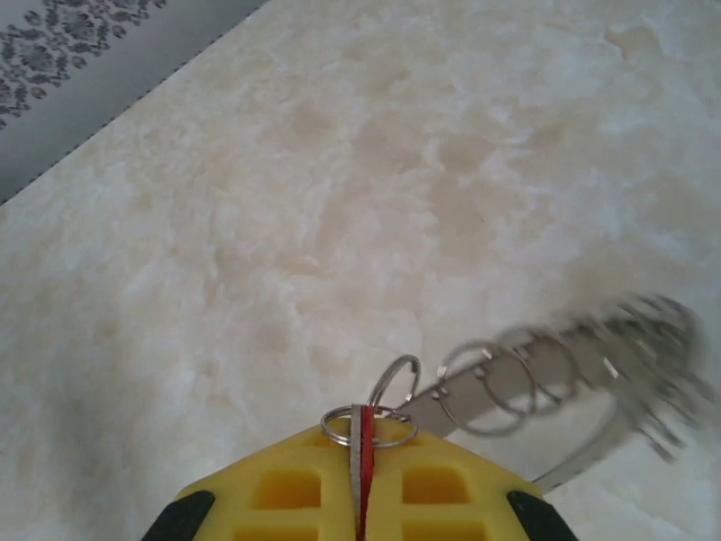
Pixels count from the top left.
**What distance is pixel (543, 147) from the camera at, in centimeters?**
30.2 cm.

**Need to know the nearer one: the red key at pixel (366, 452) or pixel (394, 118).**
The red key at pixel (366, 452) is the nearer one.

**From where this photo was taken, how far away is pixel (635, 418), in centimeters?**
21.7 cm, roughly.

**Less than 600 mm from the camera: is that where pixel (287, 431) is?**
yes

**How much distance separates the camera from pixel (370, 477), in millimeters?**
Maybe 69 mm.

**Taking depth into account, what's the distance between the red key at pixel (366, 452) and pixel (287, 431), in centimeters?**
Just about 21.7 cm.

